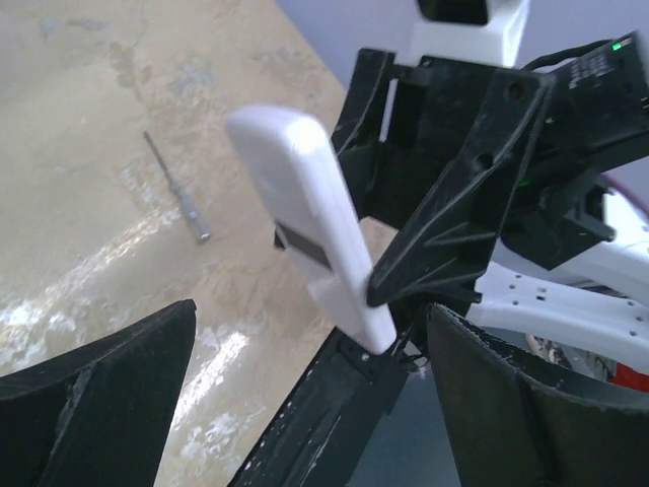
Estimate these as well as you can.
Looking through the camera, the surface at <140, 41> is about 46 centimeters away.
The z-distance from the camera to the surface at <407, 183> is 23 centimeters.
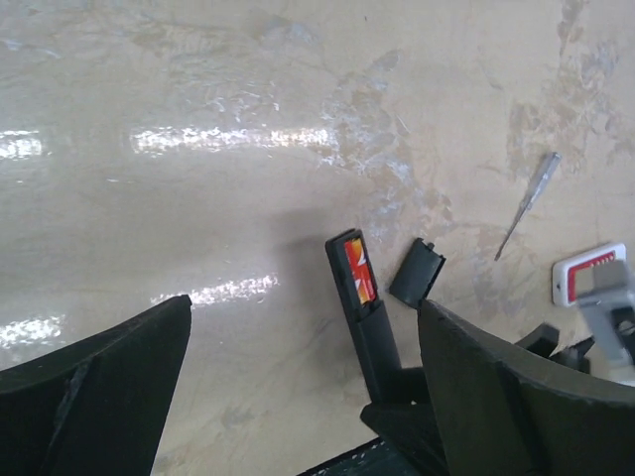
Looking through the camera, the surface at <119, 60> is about 23 centimeters away.
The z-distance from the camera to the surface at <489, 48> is 37 centimeters.
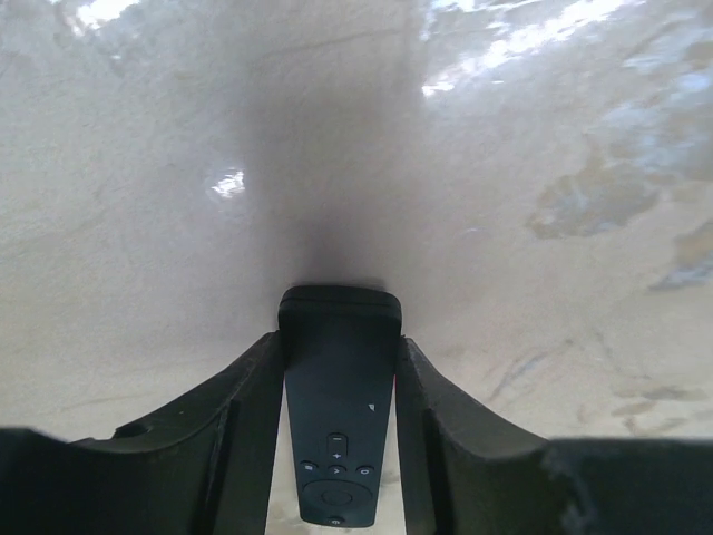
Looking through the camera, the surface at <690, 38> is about 10 centimeters away.
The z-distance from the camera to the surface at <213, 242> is 13 centimeters.
